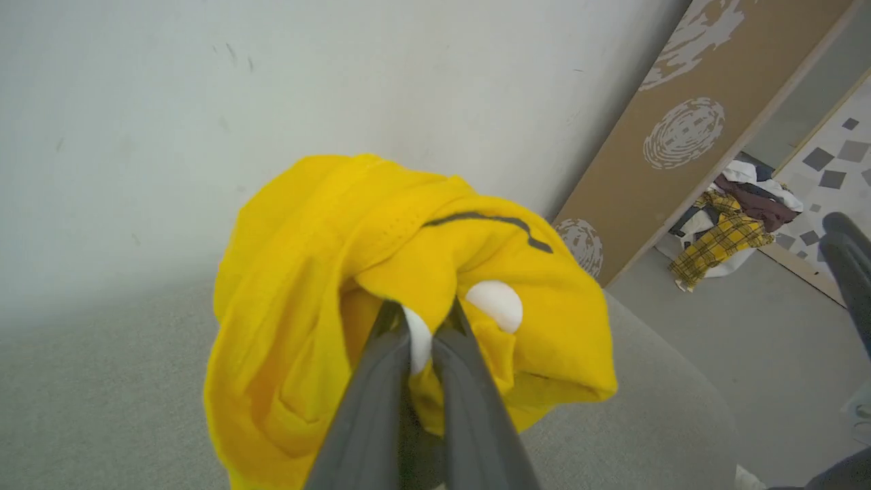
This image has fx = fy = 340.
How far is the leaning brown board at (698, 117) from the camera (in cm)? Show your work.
True span ≈ 26.0 cm
Opposite edges: (647, 75), (738, 150)
Span in the image = √((738 − 647)² + (150 − 75)²) = 118 px
Depth = focal length × true span / span in the image = 340 × 26.0 / 118 = 74.9 cm
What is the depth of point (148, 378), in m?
0.254
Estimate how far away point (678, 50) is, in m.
0.724
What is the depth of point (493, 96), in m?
0.589
